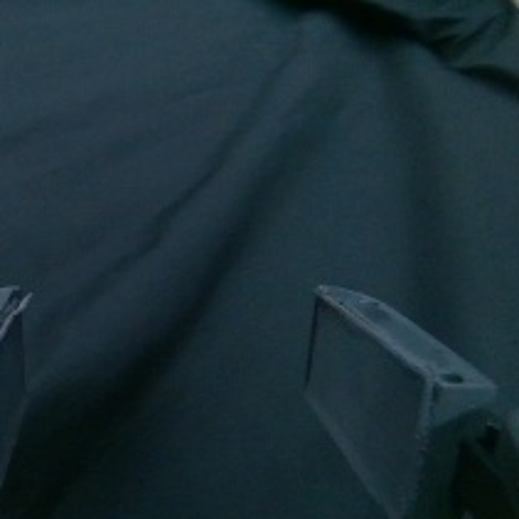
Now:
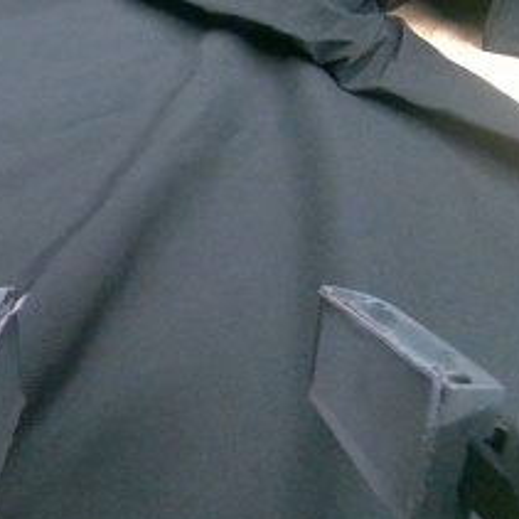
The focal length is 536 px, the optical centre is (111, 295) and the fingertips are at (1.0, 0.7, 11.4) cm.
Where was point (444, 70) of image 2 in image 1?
out of view
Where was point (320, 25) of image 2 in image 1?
[428, 4]
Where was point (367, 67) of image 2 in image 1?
[475, 45]
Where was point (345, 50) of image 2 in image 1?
[454, 28]
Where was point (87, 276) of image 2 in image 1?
[188, 254]
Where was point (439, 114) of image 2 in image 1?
out of view
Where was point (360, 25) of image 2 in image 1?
[469, 3]
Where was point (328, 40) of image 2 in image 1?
[436, 18]
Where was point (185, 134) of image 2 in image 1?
[291, 108]
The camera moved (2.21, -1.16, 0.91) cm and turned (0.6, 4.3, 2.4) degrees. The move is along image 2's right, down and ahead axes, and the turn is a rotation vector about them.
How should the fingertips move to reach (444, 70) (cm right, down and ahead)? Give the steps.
In image 1: out of view, so can't triangulate
Depth: about 21.1 cm
Right of the camera: about 13.3 cm
Down from the camera: about -9.0 cm
From the fingertips = (right, down, depth) - fingertips = (13.3, -9.0, 21.1) - (1.0, 0.7, 11.4) = (12.3, -9.7, 9.7) cm
Between the fingers? no
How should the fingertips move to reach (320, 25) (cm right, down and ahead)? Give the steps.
In image 1: (428, 4)
Lens distortion: small
With the camera's turn undone = (428, 4) rotated by (-0.6, -4.3, -2.4) degrees = (363, 11)
Disparity in x = 363 - 320 = 43 px
Pixels from centre = 363 - 111 = 252 px
Depth = (focal length * move right - pixels from centre * move ahead) / disparity = (536 * 2.21 - 252 * 0.91) / 43 = (1184.56 - 229.32) / 43 = 955.24 / 43 = 22.2 cm
Right of the camera: about 8.7 cm
Down from the camera: about -11.4 cm
From the fingertips = (right, down, depth) - fingertips = (8.7, -11.4, 22.2) - (1.0, 0.7, 11.4) = (7.7, -12.1, 10.8) cm
Between the fingers? no
